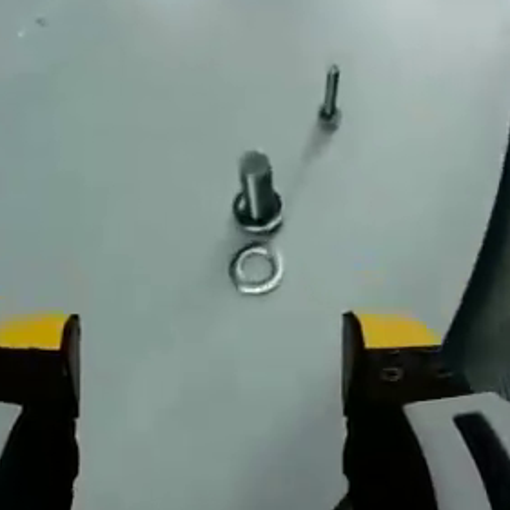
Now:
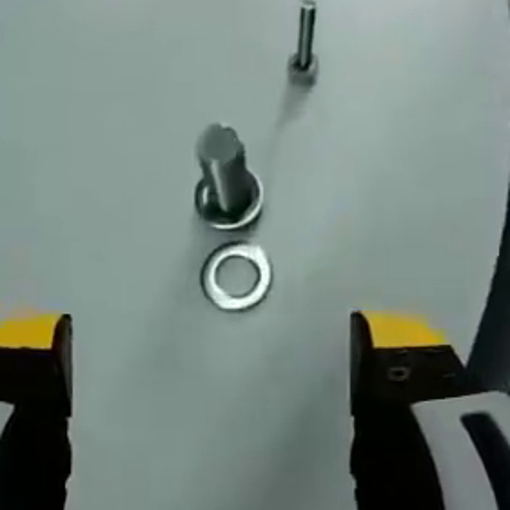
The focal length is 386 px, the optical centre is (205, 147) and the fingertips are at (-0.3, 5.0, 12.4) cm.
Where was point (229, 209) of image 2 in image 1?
[257, 217]
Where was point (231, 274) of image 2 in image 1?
[252, 267]
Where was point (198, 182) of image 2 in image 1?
[237, 192]
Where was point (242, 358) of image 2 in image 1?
[254, 333]
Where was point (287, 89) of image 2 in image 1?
[314, 130]
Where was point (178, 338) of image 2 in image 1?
[206, 312]
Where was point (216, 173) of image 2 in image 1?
[251, 186]
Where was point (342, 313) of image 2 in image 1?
[337, 307]
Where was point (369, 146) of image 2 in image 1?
[374, 182]
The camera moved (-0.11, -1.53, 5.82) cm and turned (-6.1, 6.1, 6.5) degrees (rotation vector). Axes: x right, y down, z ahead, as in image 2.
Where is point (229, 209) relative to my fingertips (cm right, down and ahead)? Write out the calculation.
Same point in image 1: (257, 217)
Lens distortion: small
Corrected for the turn = (257, 217) rotated by (6.1, -6.1, -6.5) degrees = (220, 171)
Parallax in y = 171 − 209 = -38 px
Pixels from centre = 171 − 147 = 24 px
Depth = (focal length × move down − pixels from centre × move ahead) / parallax = (386 × (-1.53) − 24 × 5.82) / (-38) = (-590.58 − 139.68) / (-38) = -730.26 / (-38) = 19.2 cm
Right of the camera = (x − centre x) × depth / focal length = (229 − 205) × 19.2 / 386 = 1.2 cm
Down from the camera = (y − centre y) × depth / focal length = (209 − 147) × 19.2 / 386 = 3.1 cm
Offset = (right, down, depth) − fingertips = (1.2, 3.1, 19.2) − (-0.3, 5.0, 12.4) = (1.5, -1.9, 6.8) cm
Between the fingers? no
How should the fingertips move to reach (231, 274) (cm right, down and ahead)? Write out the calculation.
Same point in image 1: (252, 267)
Lens distortion: small
Corrected for the turn = (252, 267) rotated by (6.1, -6.1, -6.5) degrees = (221, 219)
Parallax in y = 219 − 274 = -55 px
Pixels from centre = 219 − 147 = 72 px
Depth = (focal length × move down − pixels from centre × move ahead) / parallax = (386 × (-1.53) − 72 × 5.82) / (-55) = (-590.58 − 419.04) / (-55) = -1009.62 / (-55) = 18.4 cm
Right of the camera ≈ 1.3 cm
Down from the camera ≈ 6.4 cm
Offset = (right, down, depth) − fingertips = (1.3, 6.4, 18.4) − (-0.3, 5.0, 12.4) = (1.6, 1.4, 6.0) cm
Between the fingers? no
